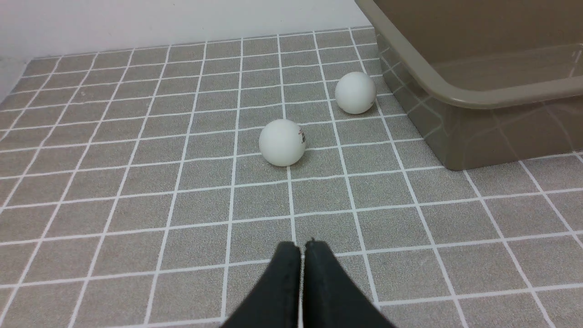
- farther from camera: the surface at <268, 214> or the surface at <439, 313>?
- the surface at <268, 214>
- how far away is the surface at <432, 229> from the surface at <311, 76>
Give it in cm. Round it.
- ~24 cm
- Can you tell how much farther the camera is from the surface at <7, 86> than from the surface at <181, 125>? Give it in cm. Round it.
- ~8 cm
